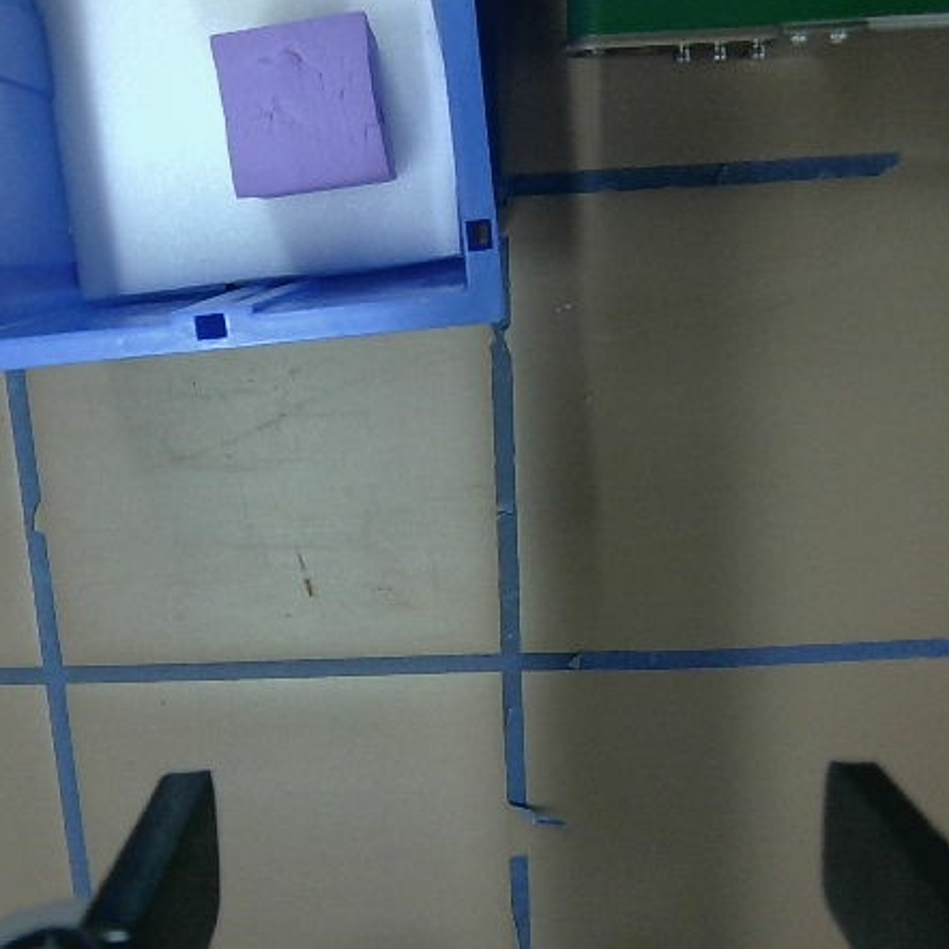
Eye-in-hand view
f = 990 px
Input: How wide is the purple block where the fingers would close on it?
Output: 5.8 cm.
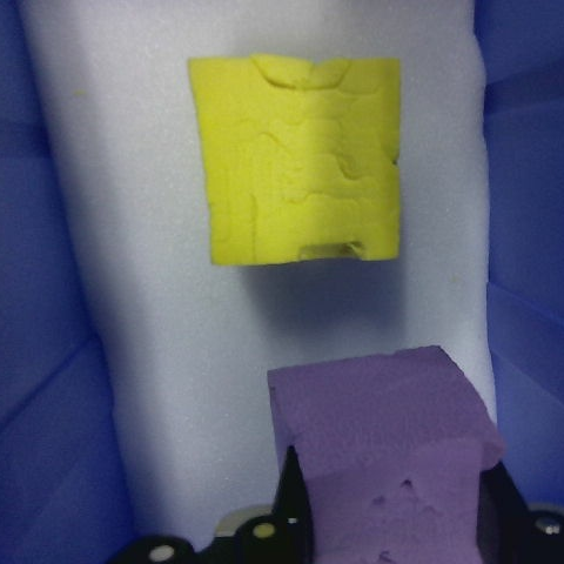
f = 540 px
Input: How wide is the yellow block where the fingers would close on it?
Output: 5.8 cm.
